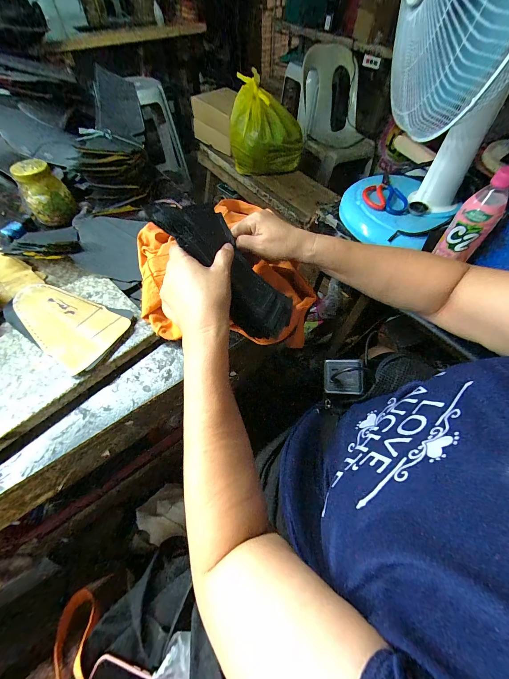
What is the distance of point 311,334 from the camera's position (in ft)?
3.77

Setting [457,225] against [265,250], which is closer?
[265,250]

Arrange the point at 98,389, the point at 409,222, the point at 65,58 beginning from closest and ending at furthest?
the point at 98,389 < the point at 409,222 < the point at 65,58

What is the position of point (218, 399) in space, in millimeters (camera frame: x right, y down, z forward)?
(-34, 57, 248)

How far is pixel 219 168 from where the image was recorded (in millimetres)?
1277

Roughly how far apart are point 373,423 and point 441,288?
196 millimetres

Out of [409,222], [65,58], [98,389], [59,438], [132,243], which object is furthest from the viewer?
[65,58]

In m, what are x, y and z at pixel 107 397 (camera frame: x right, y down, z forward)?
(-0.180, 0.071, 0.319)

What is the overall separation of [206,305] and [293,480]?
0.28 meters

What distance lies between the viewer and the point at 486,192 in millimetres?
416

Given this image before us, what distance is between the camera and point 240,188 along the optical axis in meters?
1.19

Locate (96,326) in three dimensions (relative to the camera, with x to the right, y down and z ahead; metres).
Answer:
(-0.209, -0.017, 0.345)

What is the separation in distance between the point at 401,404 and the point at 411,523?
0.457ft

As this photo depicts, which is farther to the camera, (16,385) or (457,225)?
(457,225)

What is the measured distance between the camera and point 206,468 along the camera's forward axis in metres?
0.23

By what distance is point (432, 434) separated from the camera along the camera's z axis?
21.0 centimetres

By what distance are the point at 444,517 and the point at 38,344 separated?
17.12 inches

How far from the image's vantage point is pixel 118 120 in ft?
1.88

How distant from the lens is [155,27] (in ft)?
5.88

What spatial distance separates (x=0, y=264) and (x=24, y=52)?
1.574 feet

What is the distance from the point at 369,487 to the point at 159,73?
2770 millimetres

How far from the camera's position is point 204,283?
0.27m

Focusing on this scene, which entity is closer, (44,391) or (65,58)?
(44,391)
